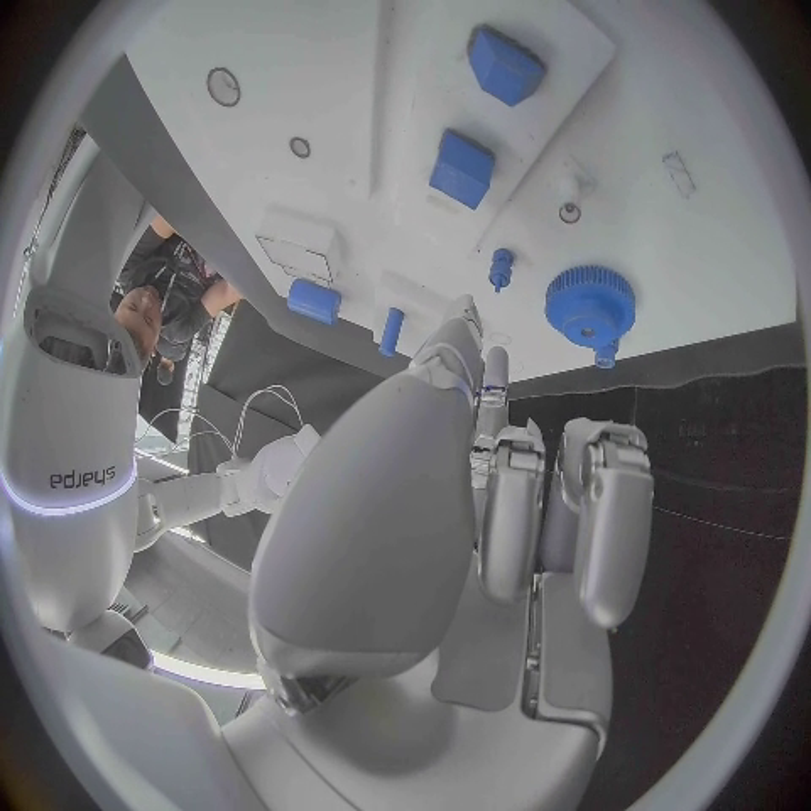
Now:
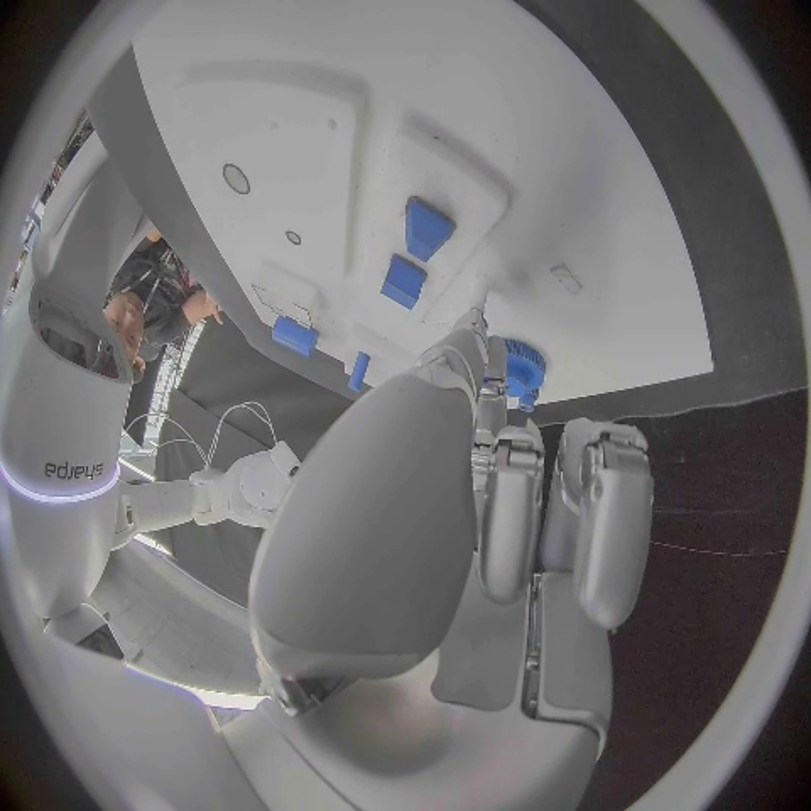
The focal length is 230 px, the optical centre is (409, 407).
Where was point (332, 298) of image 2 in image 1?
[355, 236]
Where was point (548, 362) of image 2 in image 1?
[639, 296]
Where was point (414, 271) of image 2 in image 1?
[478, 152]
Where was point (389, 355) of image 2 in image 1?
[428, 307]
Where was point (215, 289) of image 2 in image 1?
[225, 268]
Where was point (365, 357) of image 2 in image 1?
[398, 314]
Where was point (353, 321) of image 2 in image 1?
[384, 266]
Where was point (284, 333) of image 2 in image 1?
[301, 299]
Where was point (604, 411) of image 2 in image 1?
[682, 369]
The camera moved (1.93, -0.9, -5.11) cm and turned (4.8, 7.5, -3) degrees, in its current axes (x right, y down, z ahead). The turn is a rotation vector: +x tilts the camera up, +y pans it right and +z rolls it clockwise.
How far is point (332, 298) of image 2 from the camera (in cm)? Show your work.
In image 1: (355, 236)
Lens distortion: too large to triangulate
Depth ≈ 21.0 cm
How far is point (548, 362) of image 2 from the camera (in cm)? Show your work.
In image 1: (639, 296)
Lens distortion: too large to triangulate
Depth ≈ 17.3 cm
